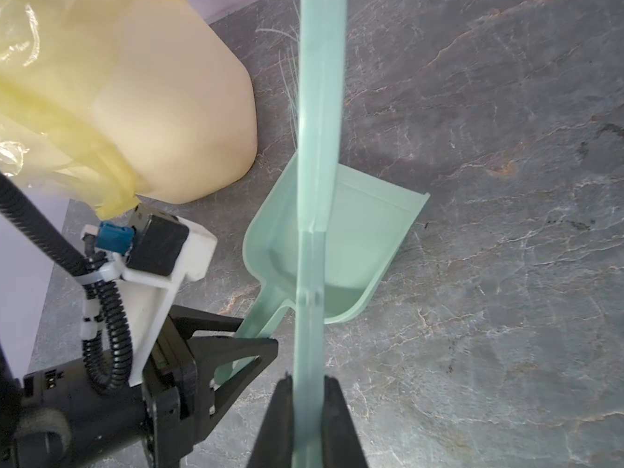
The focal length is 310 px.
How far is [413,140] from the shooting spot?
1.033 feet

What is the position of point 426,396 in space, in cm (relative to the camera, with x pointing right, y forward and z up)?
(9.5, 27.0, -12.6)

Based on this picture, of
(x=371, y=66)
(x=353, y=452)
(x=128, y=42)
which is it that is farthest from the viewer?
(x=371, y=66)

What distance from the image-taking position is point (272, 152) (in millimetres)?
403

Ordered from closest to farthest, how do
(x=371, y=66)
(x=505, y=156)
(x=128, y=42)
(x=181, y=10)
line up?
(x=128, y=42) → (x=505, y=156) → (x=181, y=10) → (x=371, y=66)

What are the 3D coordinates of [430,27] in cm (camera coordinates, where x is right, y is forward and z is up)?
(12.6, 32.9, 20.7)

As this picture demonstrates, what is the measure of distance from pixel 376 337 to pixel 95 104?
30.7 cm

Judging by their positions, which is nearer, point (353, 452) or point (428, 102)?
point (353, 452)

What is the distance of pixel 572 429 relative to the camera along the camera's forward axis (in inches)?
8.83

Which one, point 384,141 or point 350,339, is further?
point 384,141

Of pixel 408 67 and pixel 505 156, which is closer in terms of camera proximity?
pixel 505 156

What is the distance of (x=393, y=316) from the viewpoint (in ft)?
0.964

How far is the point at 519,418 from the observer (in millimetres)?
238

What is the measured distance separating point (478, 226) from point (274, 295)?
0.183 m

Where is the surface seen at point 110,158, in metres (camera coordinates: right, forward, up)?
(-0.199, 0.302, 0.070)

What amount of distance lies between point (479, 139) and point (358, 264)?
0.153 m

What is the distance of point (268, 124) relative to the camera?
1.370ft

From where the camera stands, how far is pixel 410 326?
0.936 feet

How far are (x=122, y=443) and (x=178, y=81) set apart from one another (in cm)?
28.0

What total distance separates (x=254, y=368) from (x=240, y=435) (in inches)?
5.89

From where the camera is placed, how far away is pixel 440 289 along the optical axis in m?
0.279

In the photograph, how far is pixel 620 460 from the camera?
211 millimetres

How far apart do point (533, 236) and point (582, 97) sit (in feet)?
0.374
